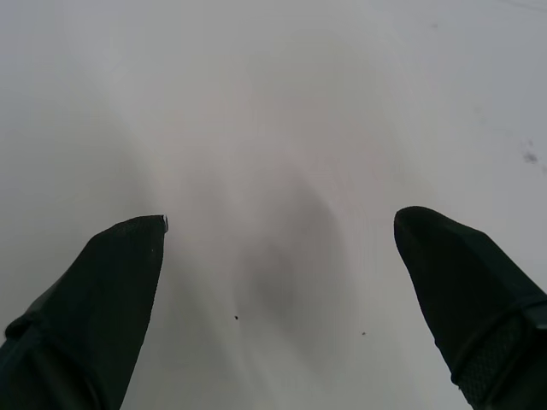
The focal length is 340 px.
distance from camera to the spot at (98, 236)? Use a full sentence. -> Along the camera's viewing axis, the spot at (98, 236) is 7.6 cm out.
How distant is the spot at (308, 193) from the spot at (464, 382)? Use a full sentence. -> The Euclidean distance from the spot at (464, 382) to the spot at (308, 193) measures 9.1 cm.
Find the distance between the spot at (436, 316) and the camera. Use a full sentence. -> From the lens, the spot at (436, 316) is about 7.7 cm away.
